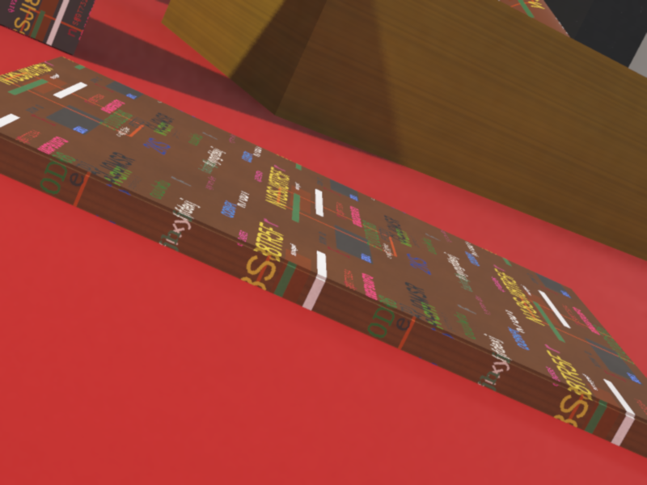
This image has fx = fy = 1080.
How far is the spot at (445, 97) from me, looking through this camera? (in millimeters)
Estimated at 692 mm.

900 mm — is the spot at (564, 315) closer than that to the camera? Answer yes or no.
Yes.

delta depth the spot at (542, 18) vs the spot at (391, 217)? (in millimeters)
423 mm behind.

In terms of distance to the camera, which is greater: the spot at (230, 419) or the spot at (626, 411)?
The spot at (626, 411).

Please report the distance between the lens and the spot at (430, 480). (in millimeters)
It's roughly 224 mm from the lens.

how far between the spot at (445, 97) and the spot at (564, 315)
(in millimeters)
That's roughly 312 mm.

